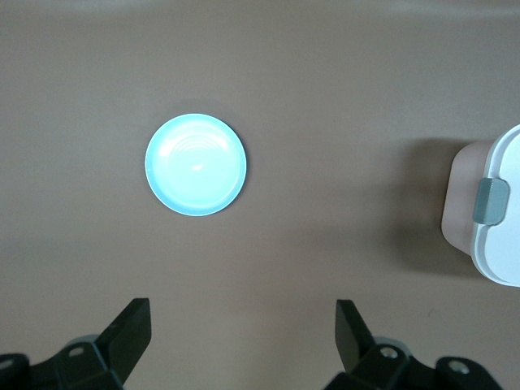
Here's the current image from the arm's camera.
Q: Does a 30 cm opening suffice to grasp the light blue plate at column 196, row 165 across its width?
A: Yes
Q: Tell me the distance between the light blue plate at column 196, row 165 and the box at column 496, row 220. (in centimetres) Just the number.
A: 48.4
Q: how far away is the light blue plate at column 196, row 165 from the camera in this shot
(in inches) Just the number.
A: 23.1
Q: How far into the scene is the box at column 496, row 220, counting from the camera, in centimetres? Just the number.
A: 43.6
